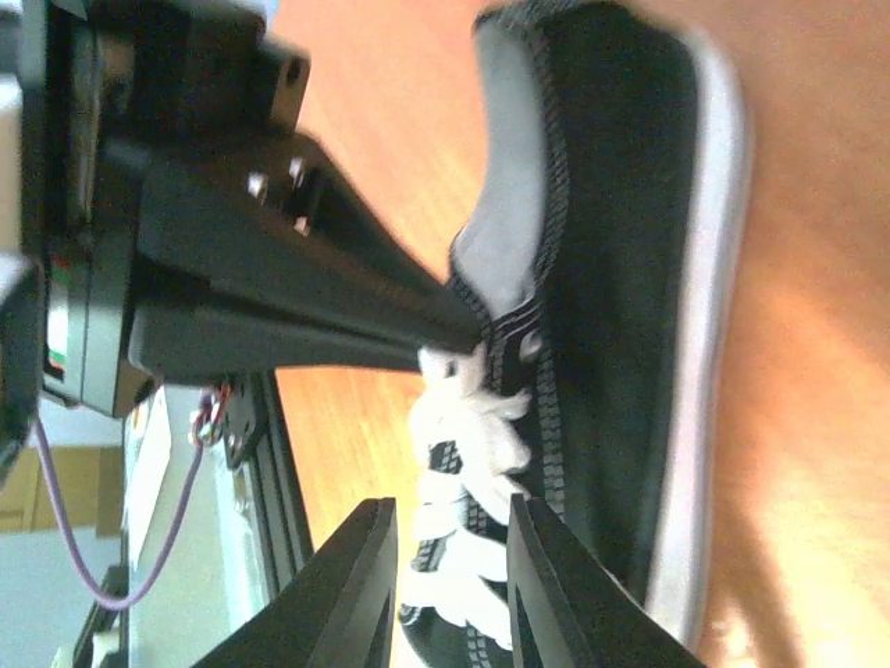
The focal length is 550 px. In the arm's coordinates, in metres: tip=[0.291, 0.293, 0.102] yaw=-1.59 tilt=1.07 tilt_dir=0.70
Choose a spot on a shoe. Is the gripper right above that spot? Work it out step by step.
Shoe: at (594, 249)
Where the gripper would land: (660, 515)
Offset right in the image ≈ -0.006 m
Offset up in the image ≈ 0.071 m
Image right, in the arm's axes = (cos(yaw), sin(yaw)) = (cos(-1.59), sin(-1.59)) = (-0.019, -1.000)
Image up, in the arm's axes = (-sin(yaw), cos(yaw)) = (1.000, -0.019)
Move = offset right × image right + offset up × image up = -0.006 × (-0.019, -1.000) + 0.071 × (1.000, -0.019) = (0.071, 0.005) m
New position = tip + move = (0.291, 0.293) + (0.071, 0.005) = (0.362, 0.298) m
Distance to move = √(0.071² + 0.005²) = 0.071 m
Lined up (within 0.02 m)? 0.071 ≥ 0.02, so no
